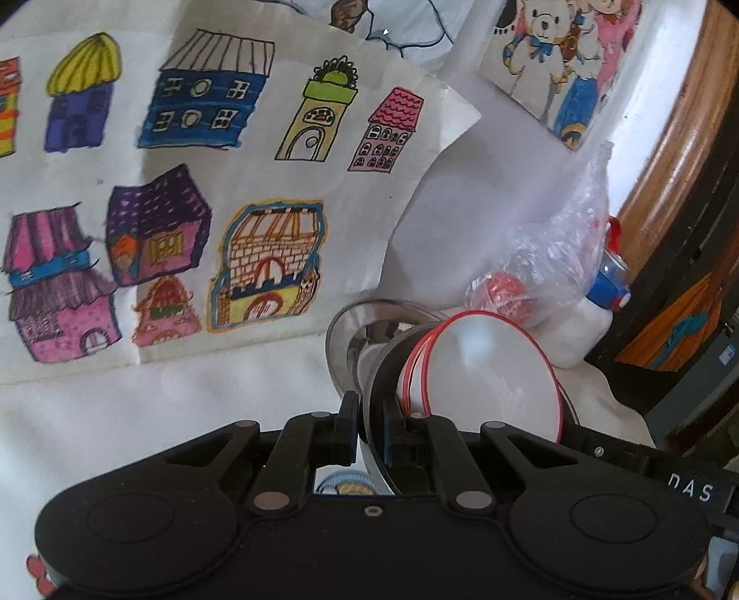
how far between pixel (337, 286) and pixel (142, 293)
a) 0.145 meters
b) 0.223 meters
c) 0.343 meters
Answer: a) 0.145 meters
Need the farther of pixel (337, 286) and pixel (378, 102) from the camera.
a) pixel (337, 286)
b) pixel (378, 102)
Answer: a) pixel (337, 286)
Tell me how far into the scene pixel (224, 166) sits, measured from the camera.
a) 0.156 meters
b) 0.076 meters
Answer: a) 0.156 meters
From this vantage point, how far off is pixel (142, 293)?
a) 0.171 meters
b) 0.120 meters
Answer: a) 0.171 meters
